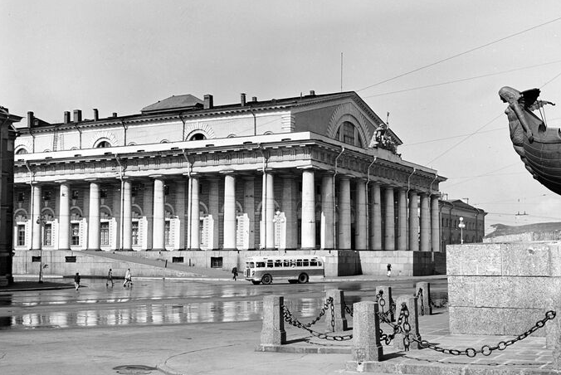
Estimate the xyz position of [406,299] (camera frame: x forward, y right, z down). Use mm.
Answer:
(15241, 2500, 2236)

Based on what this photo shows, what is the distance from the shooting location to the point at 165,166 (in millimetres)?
75272

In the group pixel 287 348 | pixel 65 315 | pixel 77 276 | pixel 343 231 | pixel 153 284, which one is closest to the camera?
pixel 287 348

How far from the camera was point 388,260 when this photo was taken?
68769mm

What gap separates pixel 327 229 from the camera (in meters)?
71.4

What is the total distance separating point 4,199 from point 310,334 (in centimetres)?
3504

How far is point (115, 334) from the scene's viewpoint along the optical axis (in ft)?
65.0

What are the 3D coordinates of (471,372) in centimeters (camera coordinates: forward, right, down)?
(1189, 297, 287)

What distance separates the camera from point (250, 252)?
2721 inches

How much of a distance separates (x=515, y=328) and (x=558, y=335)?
397 cm

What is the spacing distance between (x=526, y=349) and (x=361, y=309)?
3.36 metres

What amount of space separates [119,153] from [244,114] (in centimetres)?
1323

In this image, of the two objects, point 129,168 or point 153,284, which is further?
point 129,168

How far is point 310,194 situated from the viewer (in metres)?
68.2

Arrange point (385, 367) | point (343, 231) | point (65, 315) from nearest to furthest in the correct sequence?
point (385, 367) < point (65, 315) < point (343, 231)

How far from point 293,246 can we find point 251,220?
203 inches

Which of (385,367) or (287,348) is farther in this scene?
(287,348)

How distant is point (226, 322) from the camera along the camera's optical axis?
23676 mm

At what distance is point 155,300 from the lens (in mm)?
35543

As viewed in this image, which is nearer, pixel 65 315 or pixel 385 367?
pixel 385 367

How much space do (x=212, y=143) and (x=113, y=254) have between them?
14131mm

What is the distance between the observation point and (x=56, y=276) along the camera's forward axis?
6902 cm

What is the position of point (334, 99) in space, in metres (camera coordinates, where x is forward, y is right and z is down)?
(79.60, 5.65, -9.18)
